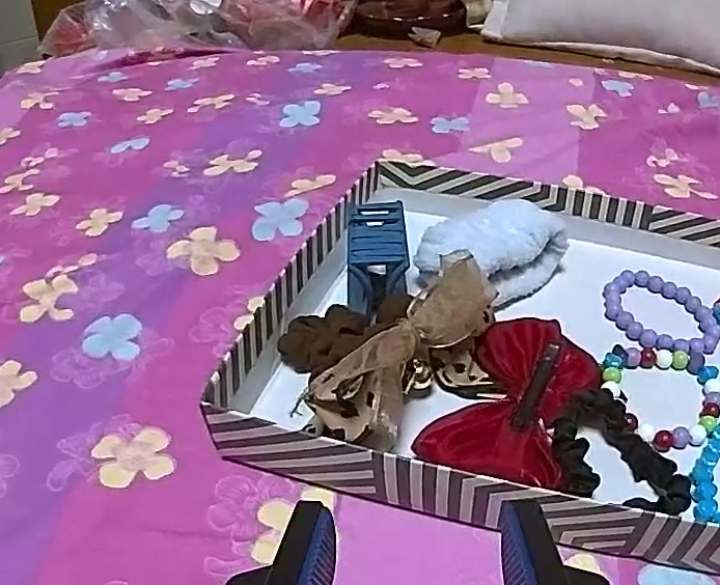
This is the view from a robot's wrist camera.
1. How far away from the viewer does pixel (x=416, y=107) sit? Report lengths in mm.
594 millimeters
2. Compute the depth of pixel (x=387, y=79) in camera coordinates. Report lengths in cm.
66.0 centimeters
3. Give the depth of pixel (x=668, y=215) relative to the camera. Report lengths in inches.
14.3 inches
